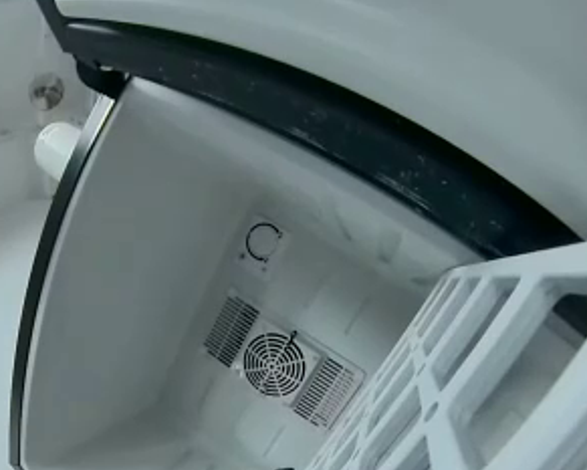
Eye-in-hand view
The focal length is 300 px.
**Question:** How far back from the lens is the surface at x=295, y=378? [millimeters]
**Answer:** approximately 336 mm

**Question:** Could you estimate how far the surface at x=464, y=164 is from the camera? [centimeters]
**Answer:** approximately 7.6 cm

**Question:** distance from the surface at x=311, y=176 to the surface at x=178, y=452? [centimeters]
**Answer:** approximately 38.5 cm

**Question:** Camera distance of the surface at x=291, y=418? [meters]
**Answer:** approximately 0.331 m

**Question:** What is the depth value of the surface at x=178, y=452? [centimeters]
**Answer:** approximately 32.2 cm

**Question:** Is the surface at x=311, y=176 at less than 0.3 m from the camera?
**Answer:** yes

